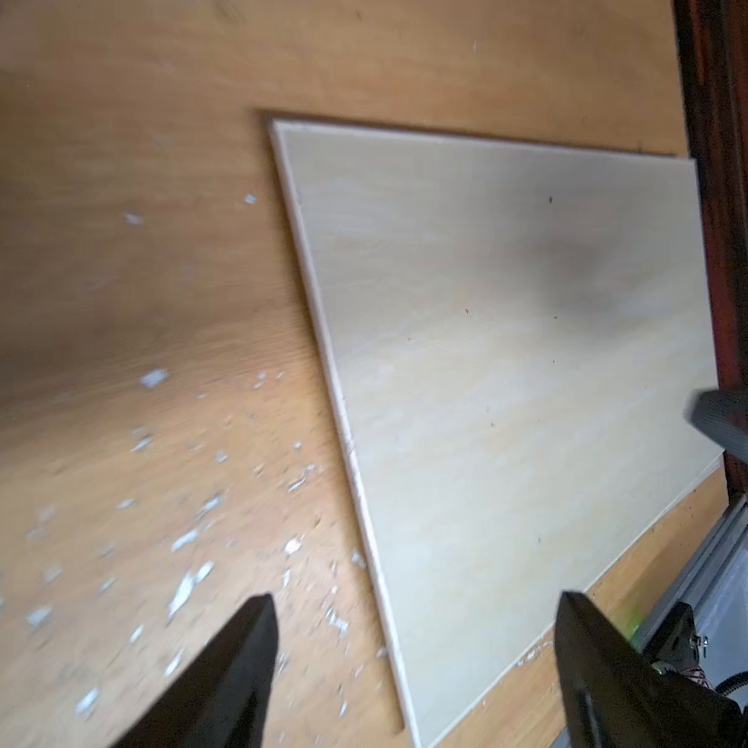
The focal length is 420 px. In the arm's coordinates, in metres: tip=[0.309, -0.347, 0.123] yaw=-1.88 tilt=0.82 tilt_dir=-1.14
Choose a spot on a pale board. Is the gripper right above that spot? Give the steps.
Pale board: at (503, 268)
Spot straight below the gripper: (247, 511)
Offset right in the picture ≈ 0.157 m
Offset up in the picture ≈ 0.126 m
Picture right, in the arm's axes = (cos(yaw), sin(yaw)) = (cos(-1.88), sin(-1.88)) = (-0.304, -0.953)
Picture up, in the arm's axes = (-sin(yaw), cos(yaw)) = (0.953, -0.304)
Move = offset right × picture right + offset up × picture up = 0.157 × (-0.304, -0.953) + 0.126 × (0.953, -0.304) = (0.072, -0.188) m
New position = tip + move = (0.309, -0.347) + (0.072, -0.188) = (0.381, -0.535) m
Length of the move = √(0.072² + (-0.188)²) = 0.201 m
Lined up (within 0.02 m)? 0.201 ≥ 0.02, so no
